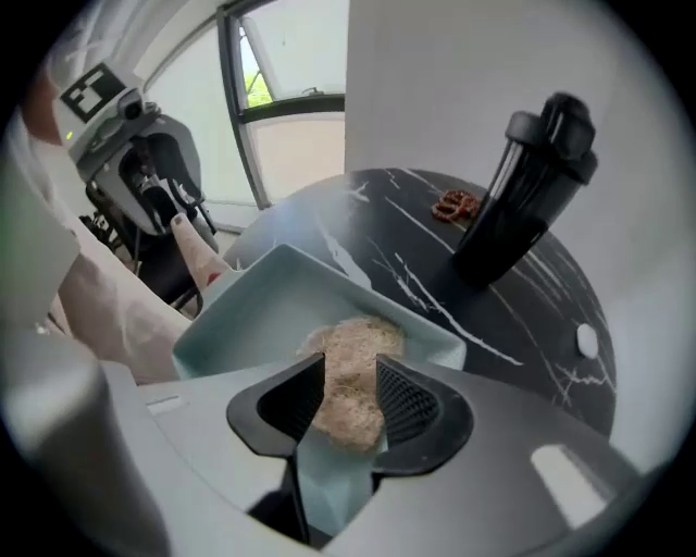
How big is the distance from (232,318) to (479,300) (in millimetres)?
274

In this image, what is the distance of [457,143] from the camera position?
0.452m

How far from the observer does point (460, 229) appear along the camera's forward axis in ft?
0.815

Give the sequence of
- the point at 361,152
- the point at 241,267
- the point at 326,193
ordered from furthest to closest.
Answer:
the point at 361,152 → the point at 326,193 → the point at 241,267

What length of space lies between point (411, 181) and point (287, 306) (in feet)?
1.290

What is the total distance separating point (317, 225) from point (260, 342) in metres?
0.178

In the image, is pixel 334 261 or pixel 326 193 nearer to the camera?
pixel 334 261

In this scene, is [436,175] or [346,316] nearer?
[346,316]

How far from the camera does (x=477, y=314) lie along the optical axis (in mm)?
156

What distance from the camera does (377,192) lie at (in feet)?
1.035

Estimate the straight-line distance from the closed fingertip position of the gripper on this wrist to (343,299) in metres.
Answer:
0.065

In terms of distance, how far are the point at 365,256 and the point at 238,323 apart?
16.4 cm

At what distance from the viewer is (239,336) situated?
0.139m

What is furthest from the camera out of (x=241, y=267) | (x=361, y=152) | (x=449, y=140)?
(x=361, y=152)

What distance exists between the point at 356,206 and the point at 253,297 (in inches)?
8.62

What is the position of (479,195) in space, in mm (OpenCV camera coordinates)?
(342, -208, 343)

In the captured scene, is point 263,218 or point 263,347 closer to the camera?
point 263,347

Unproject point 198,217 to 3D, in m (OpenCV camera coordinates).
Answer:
(-0.796, -0.305, 0.669)

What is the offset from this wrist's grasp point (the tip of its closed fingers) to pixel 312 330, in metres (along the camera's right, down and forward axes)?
(-0.026, -0.001, 0.040)

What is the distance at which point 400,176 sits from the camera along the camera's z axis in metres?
0.375

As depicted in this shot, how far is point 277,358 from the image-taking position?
130mm

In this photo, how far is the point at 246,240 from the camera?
228 mm

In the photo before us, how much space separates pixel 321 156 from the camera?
36.95 inches

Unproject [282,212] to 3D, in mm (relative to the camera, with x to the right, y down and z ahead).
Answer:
(-118, -110, 271)

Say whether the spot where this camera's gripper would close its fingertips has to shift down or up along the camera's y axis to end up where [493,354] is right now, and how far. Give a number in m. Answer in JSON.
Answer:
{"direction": "down", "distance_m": 0.030}

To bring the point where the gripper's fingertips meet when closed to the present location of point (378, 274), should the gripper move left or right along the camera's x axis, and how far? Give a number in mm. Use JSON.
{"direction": "right", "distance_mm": 42}

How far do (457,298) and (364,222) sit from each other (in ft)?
0.551
